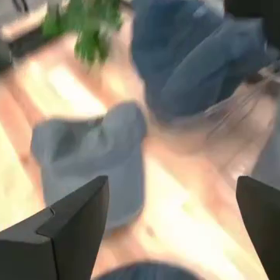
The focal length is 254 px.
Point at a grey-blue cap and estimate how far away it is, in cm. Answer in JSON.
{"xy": [90, 159], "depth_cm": 34.6}
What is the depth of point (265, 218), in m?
0.084
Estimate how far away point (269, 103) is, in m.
0.435
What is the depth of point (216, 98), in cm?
31.9
